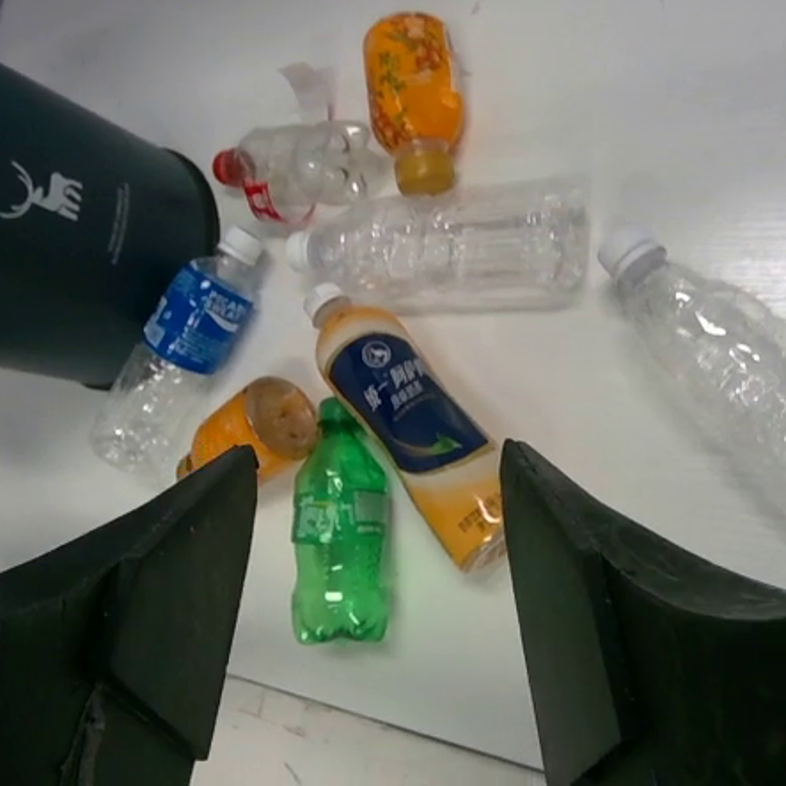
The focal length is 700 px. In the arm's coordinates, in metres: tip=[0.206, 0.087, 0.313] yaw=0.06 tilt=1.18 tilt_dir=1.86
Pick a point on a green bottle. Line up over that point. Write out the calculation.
Green bottle: at (341, 600)
Going straight down, the gripper lands at: (652, 508)
Gap right in the image ≈ -0.178 m
Gap up in the image ≈ -0.050 m
Image right, in the arm's axes = (cos(yaw), sin(yaw)) = (cos(0.06), sin(0.06)) = (0.998, 0.060)
Image up, in the arm's axes = (-sin(yaw), cos(yaw)) = (-0.060, 0.998)
Move = gap right × image right + gap up × image up = -0.178 × (0.998, 0.060) + (-0.050) × (-0.060, 0.998) = (-0.175, -0.061) m
New position = tip + move = (0.206, 0.087) + (-0.175, -0.061) = (0.031, 0.026) m
Length of the move = √((-0.175)² + (-0.061)²) = 0.185 m
Already lined up (within 0.02 m)? 0.185 ≥ 0.02, so no
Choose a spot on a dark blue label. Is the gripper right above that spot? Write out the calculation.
Dark blue label: at (377, 369)
Going straight down, the gripper lands at: (652, 508)
Gap right in the image ≈ -0.144 m
Gap up in the image ≈ 0.088 m
Image right, in the arm's axes = (cos(yaw), sin(yaw)) = (cos(0.06), sin(0.06)) = (0.998, 0.060)
Image up, in the arm's axes = (-sin(yaw), cos(yaw)) = (-0.060, 0.998)
Move = gap right × image right + gap up × image up = -0.144 × (0.998, 0.060) + 0.088 × (-0.060, 0.998) = (-0.149, 0.079) m
New position = tip + move = (0.206, 0.087) + (-0.149, 0.079) = (0.057, 0.166) m
Length of the move = √((-0.149)² + 0.079²) = 0.169 m
Lined up (within 0.02 m)? 0.169 ≥ 0.02, so no
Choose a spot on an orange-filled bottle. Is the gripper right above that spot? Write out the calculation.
Orange-filled bottle: at (408, 57)
Going straight down, the gripper lands at: (652, 508)
Gap right in the image ≈ -0.112 m
Gap up in the image ≈ 0.296 m
Image right, in the arm's axes = (cos(yaw), sin(yaw)) = (cos(0.06), sin(0.06)) = (0.998, 0.060)
Image up, in the arm's axes = (-sin(yaw), cos(yaw)) = (-0.060, 0.998)
Move = gap right × image right + gap up × image up = -0.112 × (0.998, 0.060) + 0.296 × (-0.060, 0.998) = (-0.130, 0.289) m
New position = tip + move = (0.206, 0.087) + (-0.130, 0.289) = (0.076, 0.376) m
Length of the move = √((-0.130)² + 0.289²) = 0.317 m
Lined up (within 0.02 m)? 0.317 ≥ 0.02, so no
